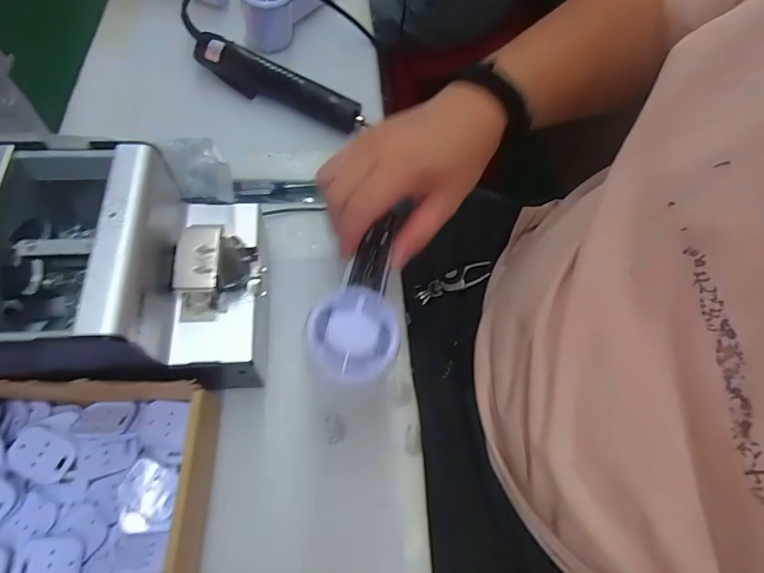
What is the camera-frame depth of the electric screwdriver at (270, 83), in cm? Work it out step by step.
Edges: (194, 47), (360, 127)
Real size across the line of sight ~ 20.1 cm
Size in the image = sqrt((360 - 194)**2 + (127 - 47)**2) = 184 px
Focal length ~ 430 px
Distance = focal length * real size / size in the image = 430 * 20.1 / 184 = 47.0 cm
